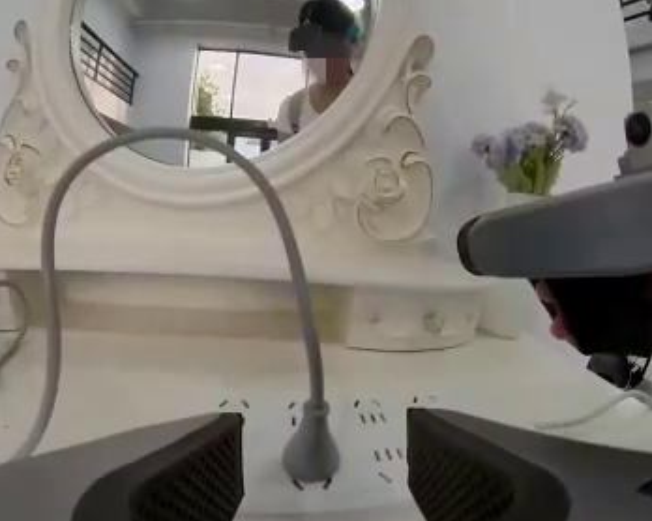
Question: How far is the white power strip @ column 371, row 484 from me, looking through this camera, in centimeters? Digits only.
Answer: 14.7

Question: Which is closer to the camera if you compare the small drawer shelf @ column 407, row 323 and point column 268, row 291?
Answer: small drawer shelf @ column 407, row 323

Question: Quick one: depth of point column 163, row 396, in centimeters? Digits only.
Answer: 20.0

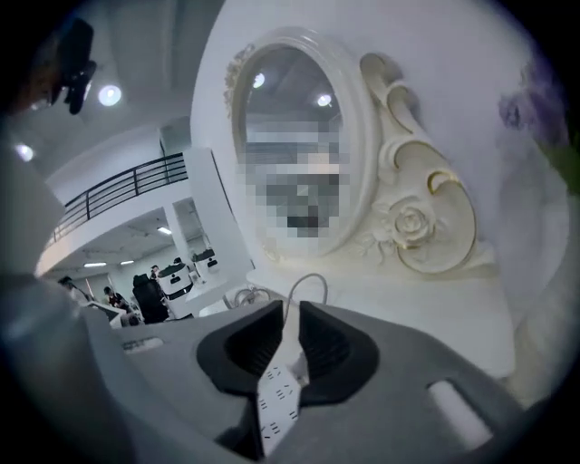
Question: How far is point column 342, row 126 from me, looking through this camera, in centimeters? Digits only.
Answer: 19.0

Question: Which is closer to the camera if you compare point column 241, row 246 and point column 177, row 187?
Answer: point column 241, row 246

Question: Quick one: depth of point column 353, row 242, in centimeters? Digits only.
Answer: 25.0

